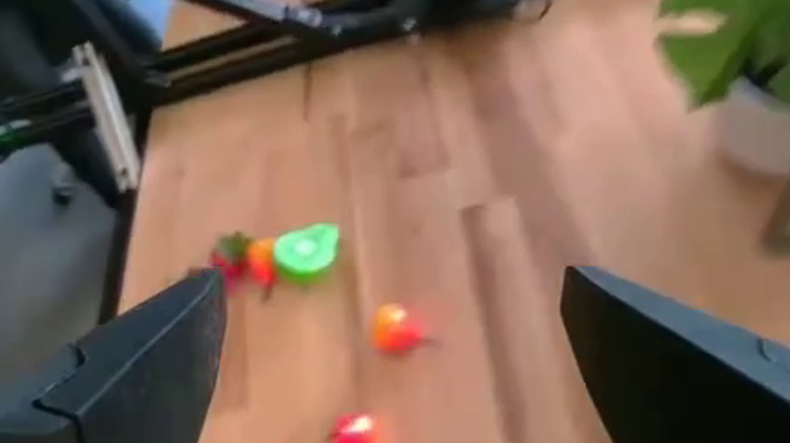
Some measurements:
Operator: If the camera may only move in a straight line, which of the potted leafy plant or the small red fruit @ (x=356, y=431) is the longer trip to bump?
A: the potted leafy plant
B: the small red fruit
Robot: B
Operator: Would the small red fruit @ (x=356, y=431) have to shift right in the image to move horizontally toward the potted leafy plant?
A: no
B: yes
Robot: B
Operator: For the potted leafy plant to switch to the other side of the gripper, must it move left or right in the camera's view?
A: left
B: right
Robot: A
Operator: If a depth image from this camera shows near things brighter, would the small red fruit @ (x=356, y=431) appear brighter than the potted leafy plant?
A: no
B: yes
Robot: A
